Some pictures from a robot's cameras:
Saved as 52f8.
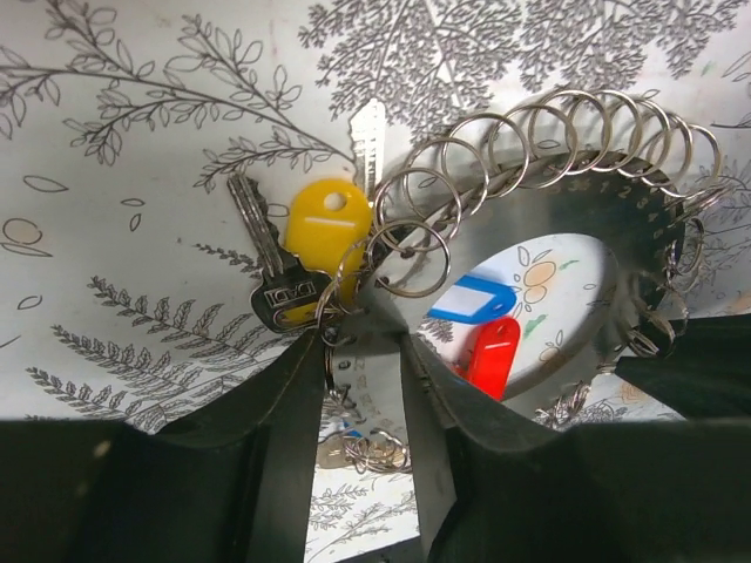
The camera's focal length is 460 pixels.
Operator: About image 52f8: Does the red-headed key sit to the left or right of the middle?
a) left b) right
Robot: b
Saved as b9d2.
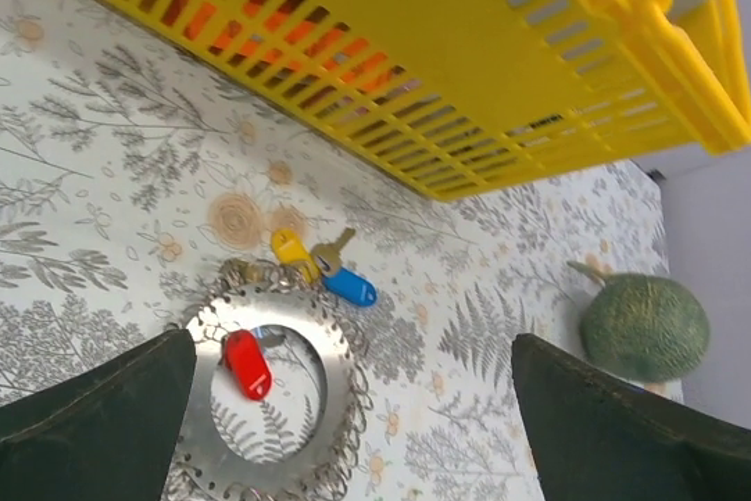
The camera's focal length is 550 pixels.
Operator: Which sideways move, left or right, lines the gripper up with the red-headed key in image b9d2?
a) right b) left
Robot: b
